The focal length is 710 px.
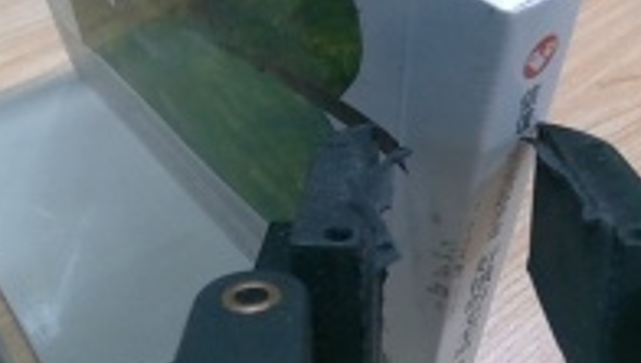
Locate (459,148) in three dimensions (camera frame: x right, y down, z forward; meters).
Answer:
(0.018, -0.004, 0.090)

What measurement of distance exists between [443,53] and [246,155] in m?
0.097

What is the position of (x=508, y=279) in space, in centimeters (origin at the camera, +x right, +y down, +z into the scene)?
(5.6, 2.9, 20.8)

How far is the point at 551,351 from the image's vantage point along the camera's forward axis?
0.631ft

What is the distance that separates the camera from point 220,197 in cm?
20.4

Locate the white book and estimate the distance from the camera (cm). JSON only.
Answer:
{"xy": [345, 27], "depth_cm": 9.6}

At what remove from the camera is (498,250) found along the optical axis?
0.118 metres

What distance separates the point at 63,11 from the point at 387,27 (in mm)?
172

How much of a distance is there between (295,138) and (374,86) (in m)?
0.046

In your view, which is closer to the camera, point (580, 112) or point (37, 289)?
point (37, 289)

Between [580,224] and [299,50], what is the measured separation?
0.178 ft

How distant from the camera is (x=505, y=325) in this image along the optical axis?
19.8cm

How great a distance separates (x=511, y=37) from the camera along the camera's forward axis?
0.076m

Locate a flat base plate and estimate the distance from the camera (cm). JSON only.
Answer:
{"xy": [83, 227], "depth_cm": 21.7}

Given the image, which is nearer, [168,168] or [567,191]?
[567,191]

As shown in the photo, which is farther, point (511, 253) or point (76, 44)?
point (76, 44)

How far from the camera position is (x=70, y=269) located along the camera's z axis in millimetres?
208

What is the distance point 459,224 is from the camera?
0.323ft

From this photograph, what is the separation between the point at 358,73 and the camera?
99 mm
